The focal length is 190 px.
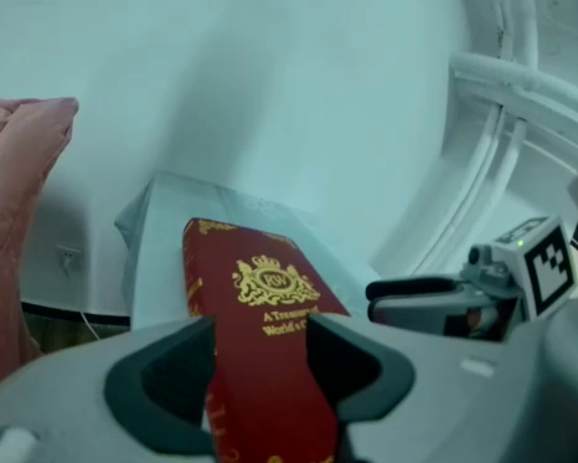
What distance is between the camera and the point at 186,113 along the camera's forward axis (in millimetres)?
349

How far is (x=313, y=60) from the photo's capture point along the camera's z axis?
427mm

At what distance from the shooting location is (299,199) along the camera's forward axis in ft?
2.288

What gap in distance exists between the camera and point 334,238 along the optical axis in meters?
0.635

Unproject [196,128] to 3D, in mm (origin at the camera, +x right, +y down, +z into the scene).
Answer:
(-217, -254, 382)

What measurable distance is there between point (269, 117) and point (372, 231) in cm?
96.1

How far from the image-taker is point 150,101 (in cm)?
28.8

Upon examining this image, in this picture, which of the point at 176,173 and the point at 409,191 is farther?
the point at 409,191

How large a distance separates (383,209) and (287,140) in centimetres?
81.1

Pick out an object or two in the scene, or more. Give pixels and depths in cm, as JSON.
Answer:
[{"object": "book", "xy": [267, 282], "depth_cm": 19.6}, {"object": "seat", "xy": [160, 231], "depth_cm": 23.1}]

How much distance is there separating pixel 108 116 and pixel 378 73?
0.869 metres

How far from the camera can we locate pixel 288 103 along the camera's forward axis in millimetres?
472

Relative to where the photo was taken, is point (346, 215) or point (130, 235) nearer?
point (130, 235)

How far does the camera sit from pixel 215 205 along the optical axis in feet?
1.311

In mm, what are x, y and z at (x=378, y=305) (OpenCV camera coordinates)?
(99, 79, 192)

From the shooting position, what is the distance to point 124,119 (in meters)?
0.275

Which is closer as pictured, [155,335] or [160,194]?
[155,335]

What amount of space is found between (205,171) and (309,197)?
40.4 cm
